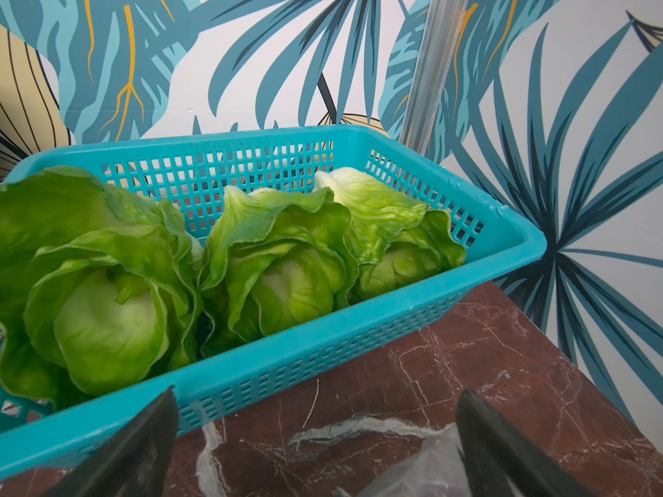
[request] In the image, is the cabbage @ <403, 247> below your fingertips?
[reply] No.
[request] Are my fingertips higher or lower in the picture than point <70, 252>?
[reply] In the picture, the fingertips appear lower than point <70, 252>.
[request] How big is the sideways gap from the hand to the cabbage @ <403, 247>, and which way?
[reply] The left/right displacement of the cabbage @ <403, 247> relative to the tool tip is 6.7 cm right.
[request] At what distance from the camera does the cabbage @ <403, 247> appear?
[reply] The photo places the cabbage @ <403, 247> at a depth of 21.8 cm.
